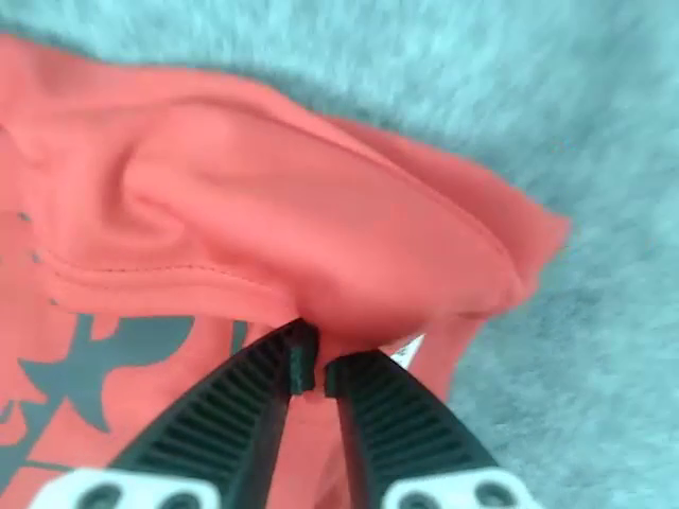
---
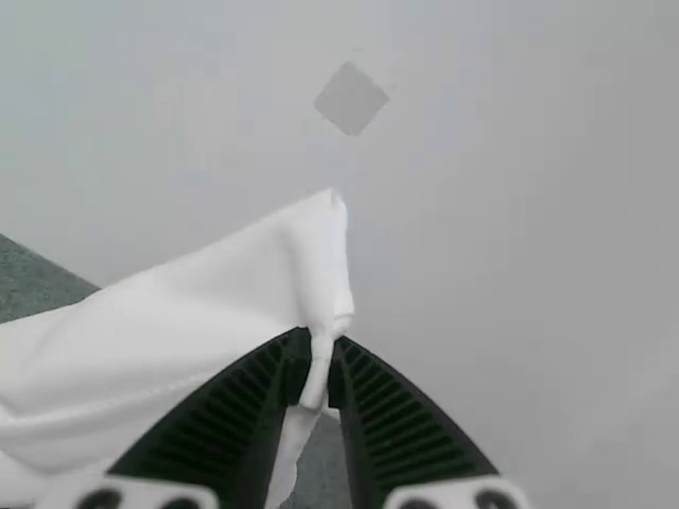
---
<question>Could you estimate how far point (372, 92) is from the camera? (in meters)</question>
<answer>0.495 metres.</answer>
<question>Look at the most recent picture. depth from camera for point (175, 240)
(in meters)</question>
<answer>0.566 metres.</answer>
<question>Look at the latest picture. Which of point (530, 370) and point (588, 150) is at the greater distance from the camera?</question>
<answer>Point (530, 370).</answer>
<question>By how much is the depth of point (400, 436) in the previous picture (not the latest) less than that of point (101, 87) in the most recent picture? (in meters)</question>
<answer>0.406 metres.</answer>
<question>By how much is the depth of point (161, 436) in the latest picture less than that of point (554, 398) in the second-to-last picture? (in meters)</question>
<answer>0.081 metres.</answer>
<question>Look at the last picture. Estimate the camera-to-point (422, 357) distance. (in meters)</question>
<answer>0.628 metres.</answer>
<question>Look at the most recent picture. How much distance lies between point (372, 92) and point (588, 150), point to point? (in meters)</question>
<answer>0.236 metres.</answer>
